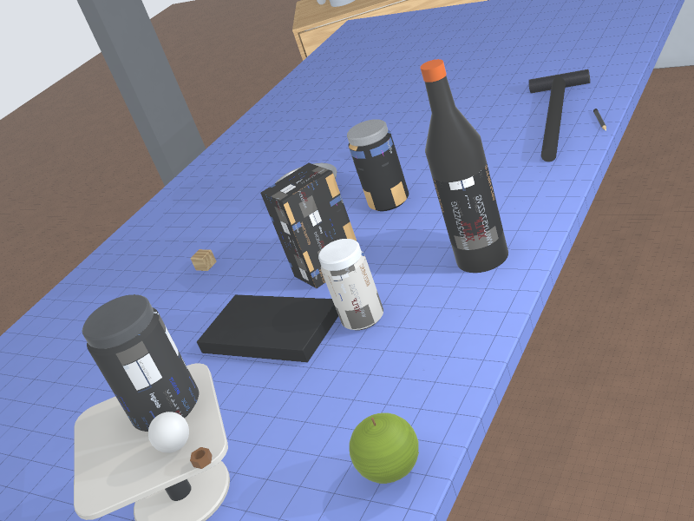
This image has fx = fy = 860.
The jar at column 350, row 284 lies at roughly 1.13 metres from the camera.
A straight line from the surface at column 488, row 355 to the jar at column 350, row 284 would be 0.20 metres long.
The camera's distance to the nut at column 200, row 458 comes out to 0.90 metres.
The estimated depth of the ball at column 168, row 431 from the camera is 0.89 metres.
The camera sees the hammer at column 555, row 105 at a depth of 1.51 metres.
